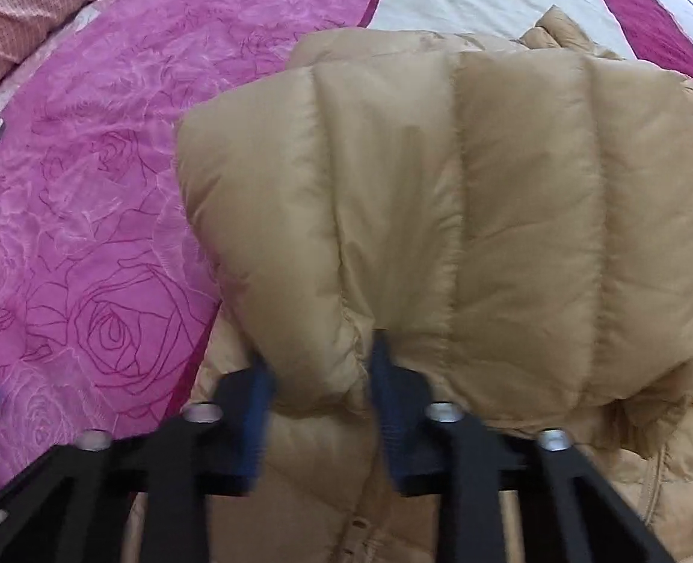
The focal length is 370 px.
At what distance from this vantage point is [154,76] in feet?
0.821

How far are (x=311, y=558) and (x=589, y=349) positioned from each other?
0.387 feet

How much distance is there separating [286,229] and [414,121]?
4.8 cm

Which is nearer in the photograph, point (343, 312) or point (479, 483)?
point (479, 483)

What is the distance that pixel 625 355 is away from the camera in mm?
87

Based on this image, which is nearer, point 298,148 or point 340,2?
point 298,148

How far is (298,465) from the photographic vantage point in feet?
0.407

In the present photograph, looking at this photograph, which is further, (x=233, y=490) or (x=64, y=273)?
(x=64, y=273)

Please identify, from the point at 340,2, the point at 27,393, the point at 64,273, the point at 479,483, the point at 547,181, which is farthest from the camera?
the point at 340,2

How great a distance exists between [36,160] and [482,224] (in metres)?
0.334

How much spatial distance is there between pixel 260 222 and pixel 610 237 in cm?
10.1

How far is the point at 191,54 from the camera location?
25.9 centimetres

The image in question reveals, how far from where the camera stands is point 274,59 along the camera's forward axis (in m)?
0.247

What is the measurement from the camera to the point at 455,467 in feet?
0.207

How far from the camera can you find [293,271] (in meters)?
0.096

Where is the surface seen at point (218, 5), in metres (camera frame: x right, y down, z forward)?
(-0.132, -0.290, 0.296)

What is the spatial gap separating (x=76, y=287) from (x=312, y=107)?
171mm

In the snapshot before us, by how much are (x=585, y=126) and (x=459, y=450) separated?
9.9 centimetres

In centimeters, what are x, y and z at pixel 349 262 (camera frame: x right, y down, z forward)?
(0.1, -0.5, 10.1)

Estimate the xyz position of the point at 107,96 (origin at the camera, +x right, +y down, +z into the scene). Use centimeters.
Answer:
(-20.6, -15.8, 24.5)

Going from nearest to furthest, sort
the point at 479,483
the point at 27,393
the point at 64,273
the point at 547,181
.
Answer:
the point at 479,483 → the point at 547,181 → the point at 27,393 → the point at 64,273

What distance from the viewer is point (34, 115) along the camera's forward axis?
0.819 feet

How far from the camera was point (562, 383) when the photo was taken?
9.7 centimetres
